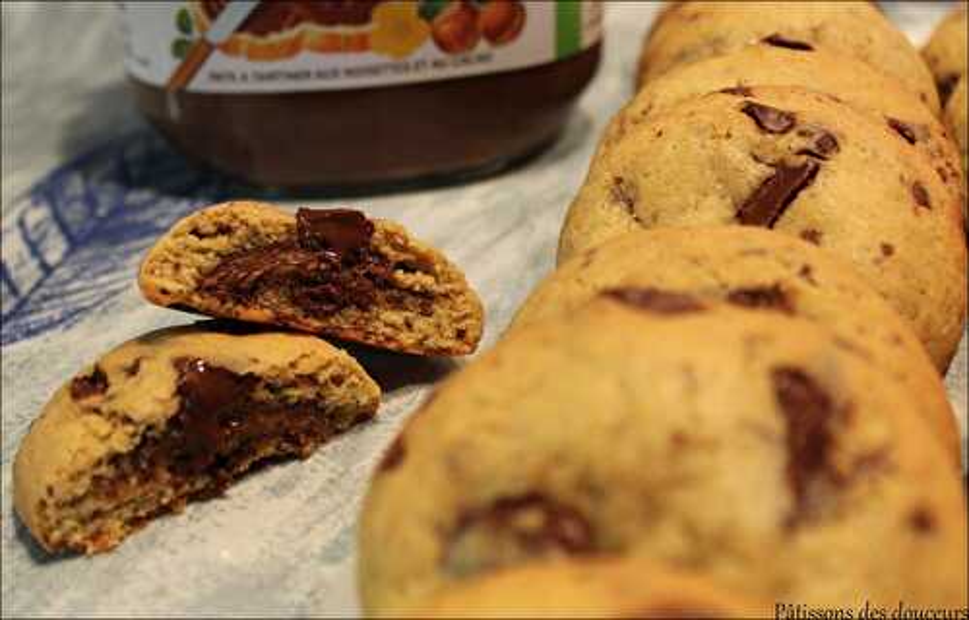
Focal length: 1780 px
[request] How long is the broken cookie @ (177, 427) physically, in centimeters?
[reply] Estimated 5.8 cm.
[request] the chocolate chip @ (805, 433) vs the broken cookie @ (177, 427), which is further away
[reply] I think the broken cookie.
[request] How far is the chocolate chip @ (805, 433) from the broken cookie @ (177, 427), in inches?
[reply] About 4.3 in apart.
